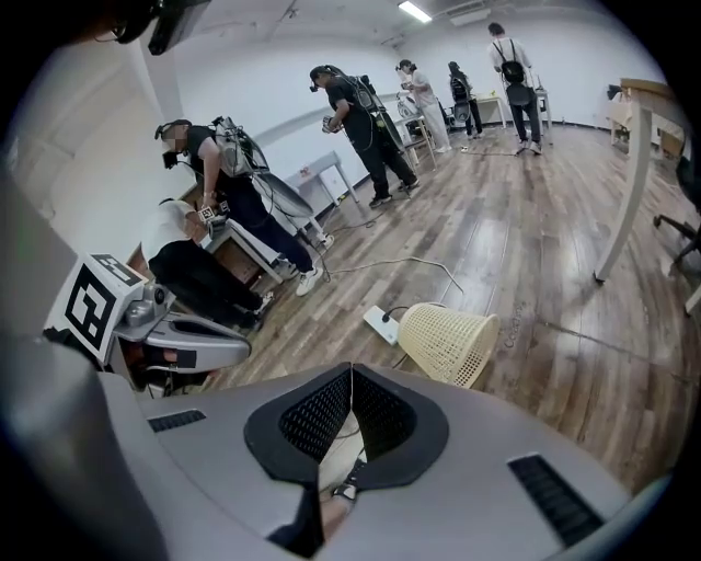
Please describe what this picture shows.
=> A fisheye view over a grey gripper with black jaws shows people, some wearing headgear and backpacks, working at tables along a wall, with a basket lying on its side nearby.
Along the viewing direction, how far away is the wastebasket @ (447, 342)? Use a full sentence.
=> Seen from the camera, the wastebasket @ (447, 342) lies at a depth of 36.8 centimetres.
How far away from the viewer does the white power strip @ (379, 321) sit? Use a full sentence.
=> From the viewpoint of this photo, the white power strip @ (379, 321) is 75.7 centimetres away.
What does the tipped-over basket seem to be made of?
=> It seems to be made of plastic with small holes in it.
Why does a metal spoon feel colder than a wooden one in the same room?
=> Metal conducts heat away from your hand faster than wood does, so it feels colder even at the same temperature.
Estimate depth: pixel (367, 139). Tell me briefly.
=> From the lens, pixel (367, 139) is about 131.2 centimetres away.
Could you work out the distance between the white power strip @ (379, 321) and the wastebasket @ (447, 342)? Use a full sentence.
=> A straight line from the white power strip @ (379, 321) to the wastebasket @ (447, 342) would be 40.6 centimetres long.
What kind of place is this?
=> It is a large indoor room with white walls, where several people are standing or bending near tables.
